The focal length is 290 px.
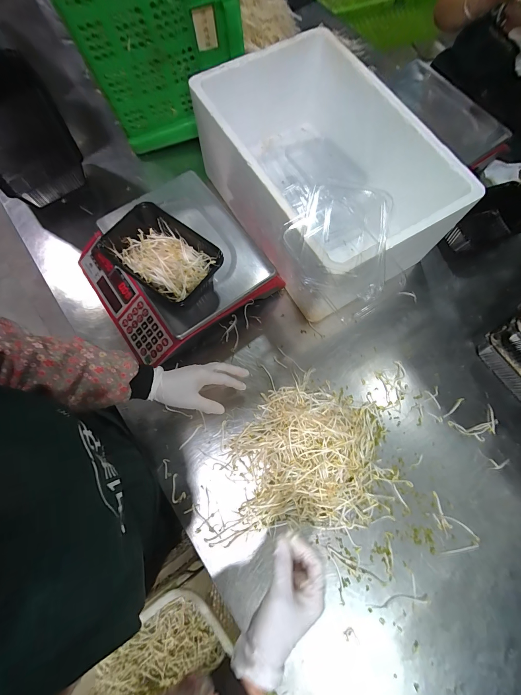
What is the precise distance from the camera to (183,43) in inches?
22.43

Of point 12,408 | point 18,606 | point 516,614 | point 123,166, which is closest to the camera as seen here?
point 18,606

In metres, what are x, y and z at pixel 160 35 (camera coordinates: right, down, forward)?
(-0.191, -0.597, 0.546)

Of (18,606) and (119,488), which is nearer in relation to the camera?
(18,606)

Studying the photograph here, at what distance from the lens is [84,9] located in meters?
0.48

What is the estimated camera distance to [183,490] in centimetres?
51.2

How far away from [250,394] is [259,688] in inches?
14.96

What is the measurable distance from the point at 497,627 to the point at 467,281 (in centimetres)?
63.1

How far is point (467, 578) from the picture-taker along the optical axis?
48.6 centimetres

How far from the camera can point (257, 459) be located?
1.699ft

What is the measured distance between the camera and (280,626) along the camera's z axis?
29.9 centimetres

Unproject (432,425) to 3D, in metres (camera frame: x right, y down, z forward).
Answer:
(0.331, 0.150, 0.548)

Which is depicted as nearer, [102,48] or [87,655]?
[87,655]

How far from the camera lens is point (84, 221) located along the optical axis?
0.67 metres

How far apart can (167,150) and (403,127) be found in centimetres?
56.0

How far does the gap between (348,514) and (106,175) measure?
3.003ft

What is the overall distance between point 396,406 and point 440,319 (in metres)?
0.22

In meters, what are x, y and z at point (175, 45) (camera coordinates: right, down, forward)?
(-0.169, -0.600, 0.566)

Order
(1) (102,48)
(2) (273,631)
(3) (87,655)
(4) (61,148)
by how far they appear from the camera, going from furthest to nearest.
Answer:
(4) (61,148), (1) (102,48), (2) (273,631), (3) (87,655)

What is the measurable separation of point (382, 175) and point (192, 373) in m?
0.56

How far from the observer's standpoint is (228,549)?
49.0 centimetres

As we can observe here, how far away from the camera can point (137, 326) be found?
0.54m
